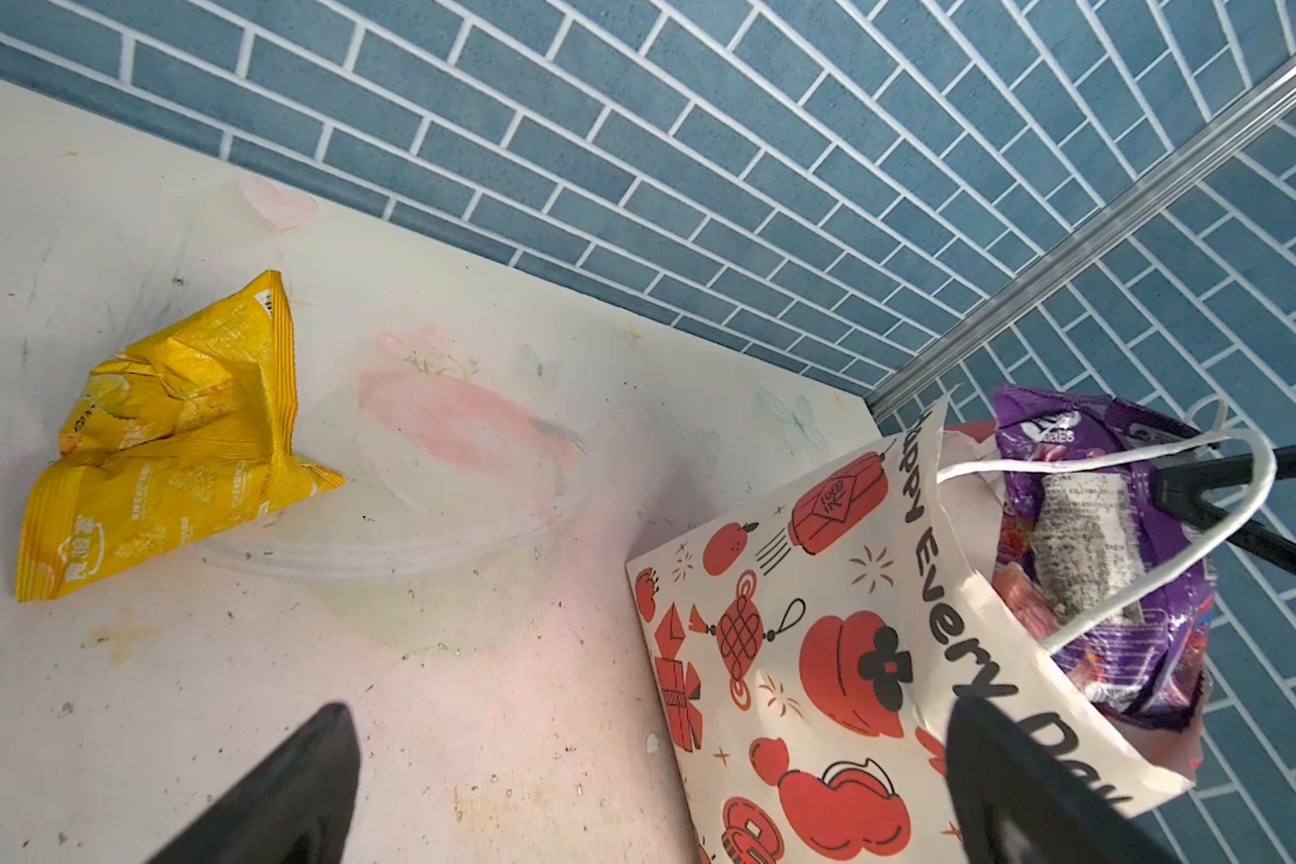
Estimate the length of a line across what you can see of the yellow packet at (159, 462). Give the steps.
Physical span: about 8.8 cm
Edge pixels: (116, 354), (190, 541)
Span in pixels = sqrt((190 - 116)^2 + (541 - 354)^2) = 201 px
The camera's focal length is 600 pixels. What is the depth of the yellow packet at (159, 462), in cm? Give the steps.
Distance from the camera = focal length * physical span / span in pixels = 600 * 8.8 / 201 = 26.3 cm
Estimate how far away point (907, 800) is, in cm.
25.9
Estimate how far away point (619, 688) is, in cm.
39.8
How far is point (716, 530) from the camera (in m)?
0.386
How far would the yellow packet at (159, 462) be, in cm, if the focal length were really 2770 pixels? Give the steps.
Distance from the camera = focal length * physical span / span in pixels = 2770 * 8.8 / 201 = 121.3 cm
